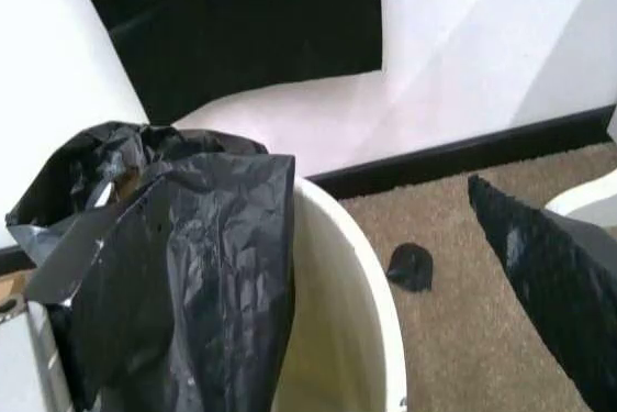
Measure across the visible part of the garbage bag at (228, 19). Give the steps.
Physical size ≈ 30.9 cm
Edges: (102, 19), (381, 19)
Size in pixels = 381 - 102 = 279 px
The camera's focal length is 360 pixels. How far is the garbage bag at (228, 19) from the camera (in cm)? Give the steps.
Distance = focal length · physical size / size in pixels = 360 · 30.9 / 279 = 39.9 cm
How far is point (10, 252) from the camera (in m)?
0.674
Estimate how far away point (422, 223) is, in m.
0.538
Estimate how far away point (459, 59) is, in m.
0.460
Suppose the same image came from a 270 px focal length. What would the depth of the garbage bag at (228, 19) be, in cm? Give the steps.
Distance = focal length · physical size / size in pixels = 270 · 30.9 / 279 = 29.9 cm
